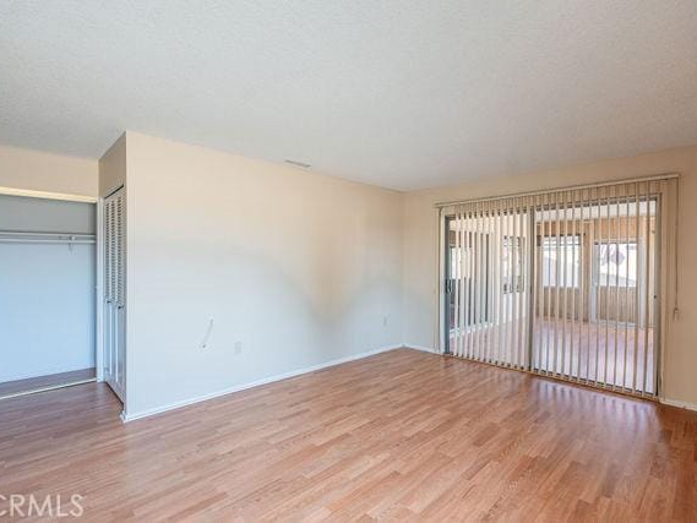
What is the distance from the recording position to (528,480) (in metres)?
2.20

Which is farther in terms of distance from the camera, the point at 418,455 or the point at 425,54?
the point at 418,455

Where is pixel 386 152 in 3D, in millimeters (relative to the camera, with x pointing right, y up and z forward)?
(407, 1152, 3664)

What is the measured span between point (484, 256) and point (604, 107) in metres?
2.53

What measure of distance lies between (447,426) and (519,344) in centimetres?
205

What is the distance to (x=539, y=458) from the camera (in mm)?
2434

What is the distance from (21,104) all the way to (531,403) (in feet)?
16.3

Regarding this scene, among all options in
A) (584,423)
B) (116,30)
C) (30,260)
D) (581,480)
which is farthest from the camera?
(30,260)

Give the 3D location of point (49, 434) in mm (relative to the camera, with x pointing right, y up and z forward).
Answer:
(-2401, -1390, 2904)

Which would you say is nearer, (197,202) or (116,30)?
(116,30)

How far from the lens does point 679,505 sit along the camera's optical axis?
1936 mm

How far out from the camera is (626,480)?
7.11ft

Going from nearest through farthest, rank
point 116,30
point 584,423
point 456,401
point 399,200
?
point 116,30 < point 584,423 < point 456,401 < point 399,200

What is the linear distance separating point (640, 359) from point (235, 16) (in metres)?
5.68

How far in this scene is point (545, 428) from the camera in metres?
2.89

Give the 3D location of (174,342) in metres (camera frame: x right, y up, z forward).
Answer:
(-1.65, -0.77, 3.39)

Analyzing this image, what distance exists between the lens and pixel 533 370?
4.30 m

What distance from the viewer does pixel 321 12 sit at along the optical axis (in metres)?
1.61

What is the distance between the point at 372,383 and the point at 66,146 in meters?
4.02

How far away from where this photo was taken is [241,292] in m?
3.85

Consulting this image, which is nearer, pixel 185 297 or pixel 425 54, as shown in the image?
pixel 425 54

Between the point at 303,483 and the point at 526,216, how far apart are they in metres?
3.90

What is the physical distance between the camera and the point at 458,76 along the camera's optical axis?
83.2 inches
